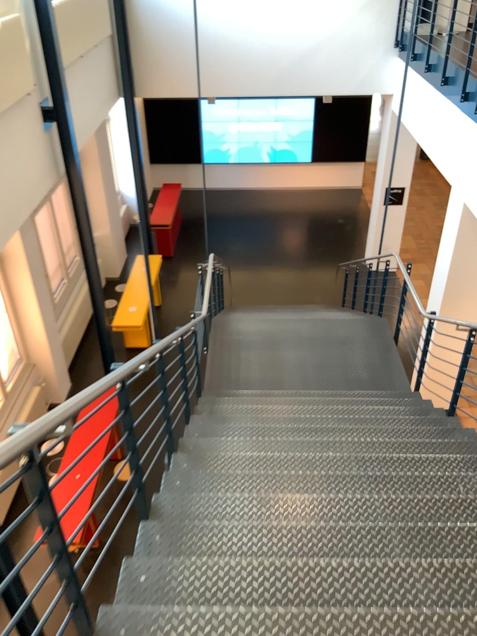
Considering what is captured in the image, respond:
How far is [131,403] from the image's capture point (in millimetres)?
2826

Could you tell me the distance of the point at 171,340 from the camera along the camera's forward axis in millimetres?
4036

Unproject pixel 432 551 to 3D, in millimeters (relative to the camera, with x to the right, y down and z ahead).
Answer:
(819, 985, 2413)

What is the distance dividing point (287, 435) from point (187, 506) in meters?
1.39

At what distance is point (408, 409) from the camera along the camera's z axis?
4.75 metres

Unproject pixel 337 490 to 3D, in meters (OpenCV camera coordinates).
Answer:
(0.53, 0.92, 3.03)

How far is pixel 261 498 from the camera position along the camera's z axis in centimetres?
293

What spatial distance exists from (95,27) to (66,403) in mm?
1889

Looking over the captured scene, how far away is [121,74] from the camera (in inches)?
108

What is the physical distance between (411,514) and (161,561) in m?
1.23

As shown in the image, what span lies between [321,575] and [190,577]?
1.67ft

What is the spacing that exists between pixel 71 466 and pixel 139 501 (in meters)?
0.96

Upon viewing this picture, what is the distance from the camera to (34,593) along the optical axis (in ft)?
5.02

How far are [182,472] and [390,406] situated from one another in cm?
222

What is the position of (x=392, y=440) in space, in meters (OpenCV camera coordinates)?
(1.07, 0.85, 3.93)

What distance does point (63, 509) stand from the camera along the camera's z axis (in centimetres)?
177

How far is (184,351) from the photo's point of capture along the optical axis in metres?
4.59

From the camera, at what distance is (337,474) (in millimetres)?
3260
